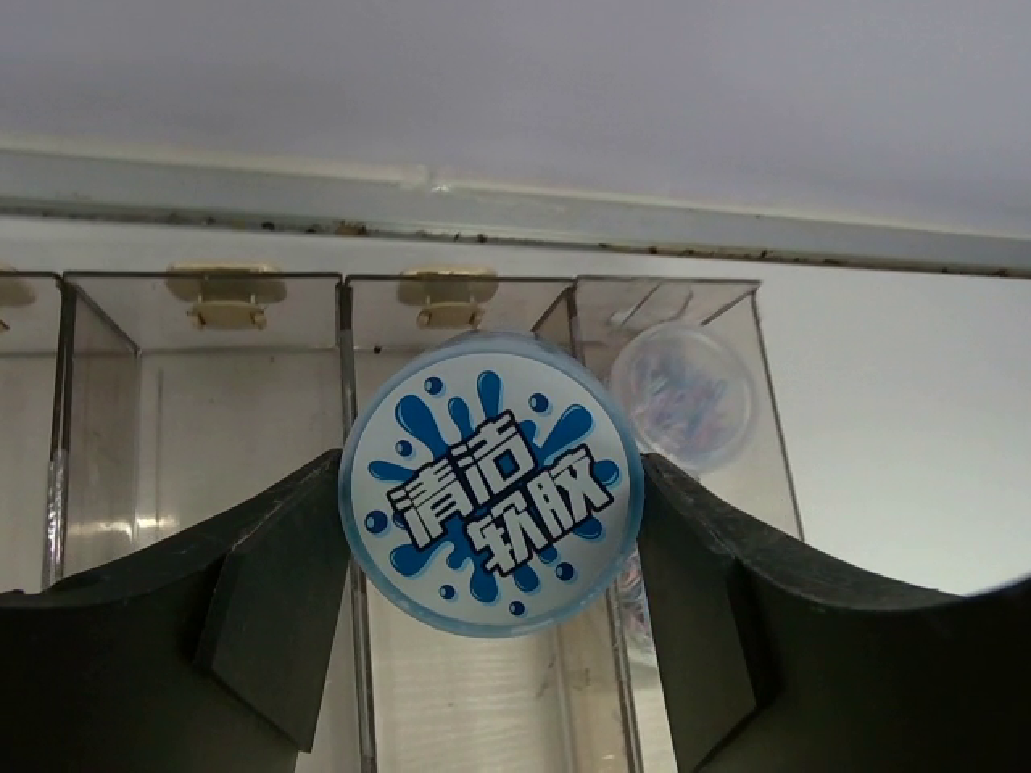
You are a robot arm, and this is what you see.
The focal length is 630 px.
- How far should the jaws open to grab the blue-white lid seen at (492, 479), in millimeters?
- Close to 62 millimeters.
